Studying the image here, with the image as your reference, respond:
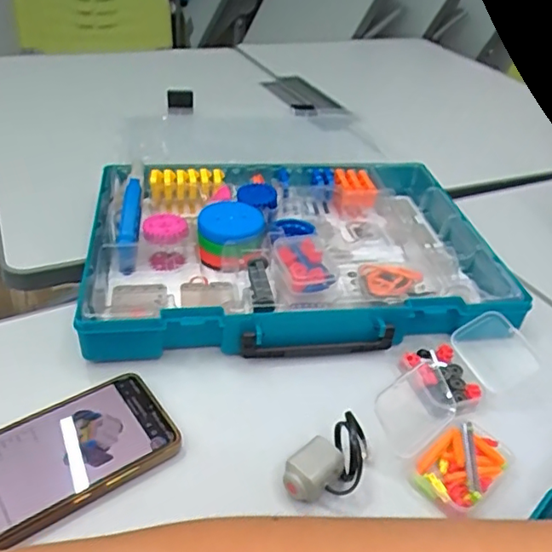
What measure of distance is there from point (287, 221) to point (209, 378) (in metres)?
0.190

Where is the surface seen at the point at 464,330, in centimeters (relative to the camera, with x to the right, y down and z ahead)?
(14.9, 4.4, 44.3)

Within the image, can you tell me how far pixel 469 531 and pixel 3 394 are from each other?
0.394 m

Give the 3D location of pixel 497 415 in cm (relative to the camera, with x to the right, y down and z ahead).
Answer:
(15.8, 10.0, 40.0)

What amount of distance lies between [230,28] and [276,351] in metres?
1.233

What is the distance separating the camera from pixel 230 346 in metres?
0.438

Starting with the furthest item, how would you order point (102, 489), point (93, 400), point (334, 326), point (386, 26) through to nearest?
1. point (386, 26)
2. point (334, 326)
3. point (93, 400)
4. point (102, 489)

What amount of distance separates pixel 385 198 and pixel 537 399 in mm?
255

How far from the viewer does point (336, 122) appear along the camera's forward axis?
79.3 centimetres

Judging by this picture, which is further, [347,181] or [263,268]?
[347,181]

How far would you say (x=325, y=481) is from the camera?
338 millimetres

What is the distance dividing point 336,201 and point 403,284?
15.8 centimetres

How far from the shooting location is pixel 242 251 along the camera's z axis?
486 mm

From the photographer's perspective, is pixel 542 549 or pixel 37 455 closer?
pixel 542 549

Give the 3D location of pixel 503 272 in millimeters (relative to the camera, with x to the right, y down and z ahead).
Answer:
(193, -3, 473)

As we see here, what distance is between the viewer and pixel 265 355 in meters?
0.423

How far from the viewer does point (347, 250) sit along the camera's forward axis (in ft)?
1.686

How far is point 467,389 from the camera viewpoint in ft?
1.330

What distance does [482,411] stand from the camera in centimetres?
40.1

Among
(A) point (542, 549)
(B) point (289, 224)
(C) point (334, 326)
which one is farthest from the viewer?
(B) point (289, 224)

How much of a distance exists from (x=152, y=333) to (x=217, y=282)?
0.098 metres

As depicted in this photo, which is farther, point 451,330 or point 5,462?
point 451,330

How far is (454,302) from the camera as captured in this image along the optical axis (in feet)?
1.445
